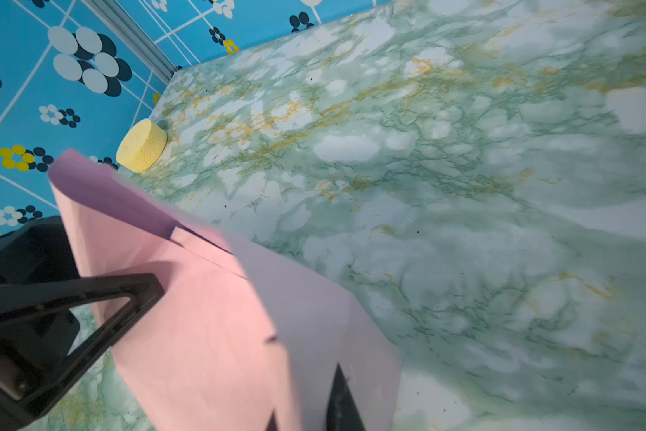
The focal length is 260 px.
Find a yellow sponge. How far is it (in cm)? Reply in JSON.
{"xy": [142, 144], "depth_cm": 48.8}
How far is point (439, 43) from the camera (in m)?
0.306
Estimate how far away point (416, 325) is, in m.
0.202
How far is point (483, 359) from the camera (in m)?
0.177
